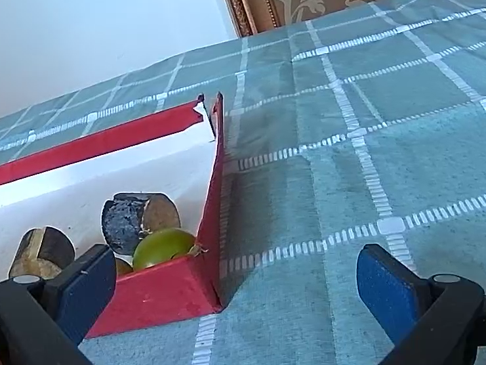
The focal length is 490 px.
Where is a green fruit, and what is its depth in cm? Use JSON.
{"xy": [163, 244], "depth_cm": 21.7}
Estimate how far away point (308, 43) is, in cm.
54.8
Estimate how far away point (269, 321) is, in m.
0.196
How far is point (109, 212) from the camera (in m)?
0.255
